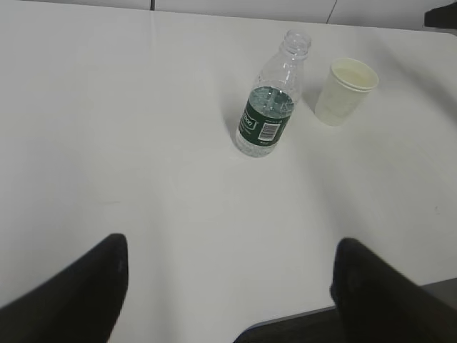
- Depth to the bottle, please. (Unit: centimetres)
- about 41.3 cm
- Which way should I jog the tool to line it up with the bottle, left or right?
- right
